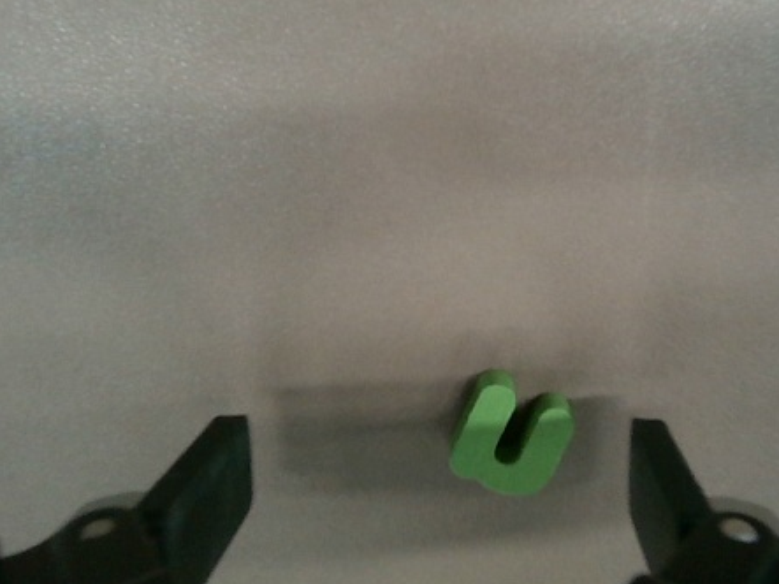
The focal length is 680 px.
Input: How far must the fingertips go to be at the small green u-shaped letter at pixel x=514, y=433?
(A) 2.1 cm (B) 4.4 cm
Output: A
